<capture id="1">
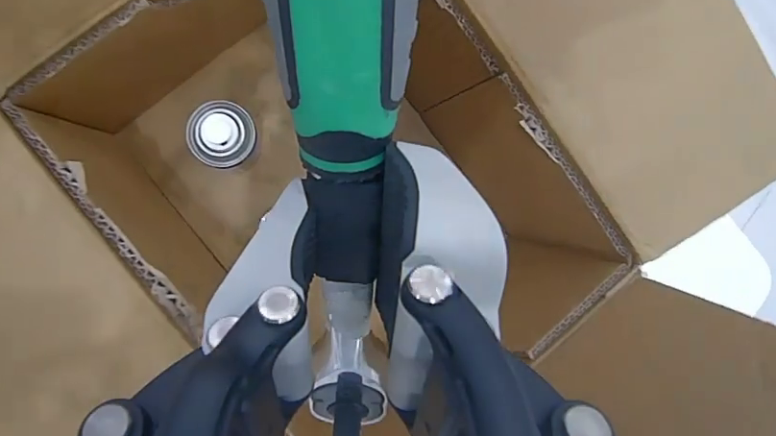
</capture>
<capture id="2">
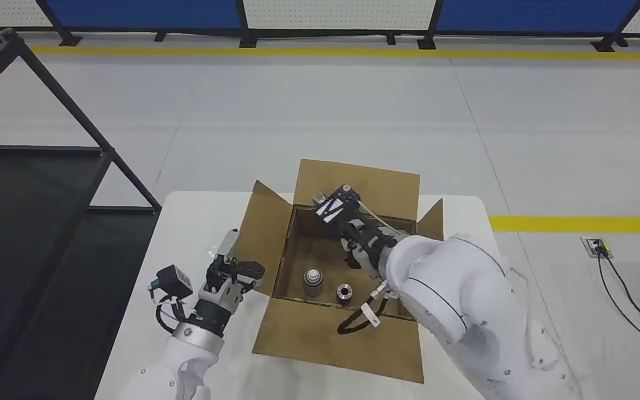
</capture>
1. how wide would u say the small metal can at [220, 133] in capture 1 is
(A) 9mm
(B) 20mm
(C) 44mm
C
